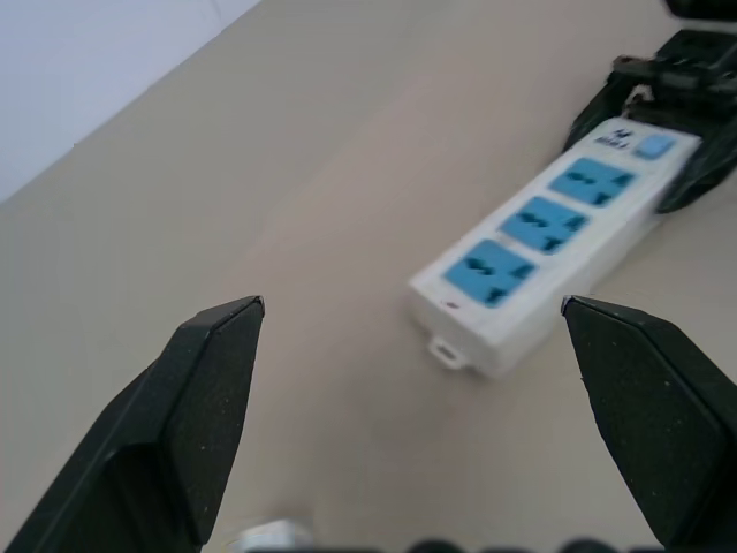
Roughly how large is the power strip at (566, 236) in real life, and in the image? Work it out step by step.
Physical size ≈ 18.3 cm
Edge pixels: (429, 350), (691, 134)
Size in pixels = √((691 - 429)² + (350 - 134)²) = 340 px
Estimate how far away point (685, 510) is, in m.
0.06
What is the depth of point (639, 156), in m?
0.25
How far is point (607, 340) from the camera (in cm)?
8.5
